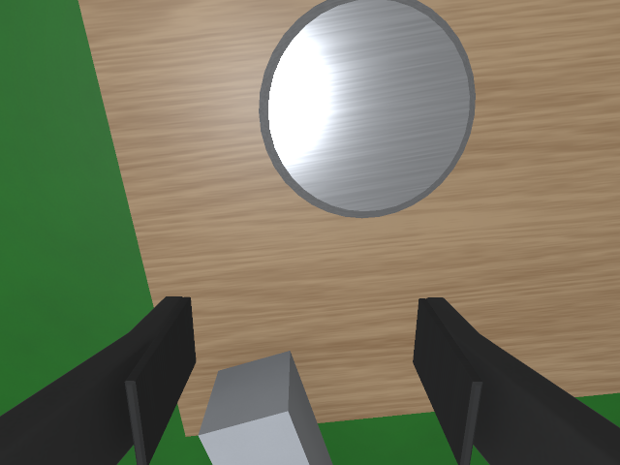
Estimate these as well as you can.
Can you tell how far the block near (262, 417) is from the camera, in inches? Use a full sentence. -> The block near (262, 417) sits 6.8 inches from the camera.
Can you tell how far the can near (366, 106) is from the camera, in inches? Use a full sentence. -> The can near (366, 106) sits 5.7 inches from the camera.
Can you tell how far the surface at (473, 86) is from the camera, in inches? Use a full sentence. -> The surface at (473, 86) sits 5.8 inches from the camera.
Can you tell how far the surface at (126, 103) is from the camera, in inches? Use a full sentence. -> The surface at (126, 103) sits 6.9 inches from the camera.
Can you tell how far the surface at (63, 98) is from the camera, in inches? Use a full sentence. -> The surface at (63, 98) sits 6.8 inches from the camera.
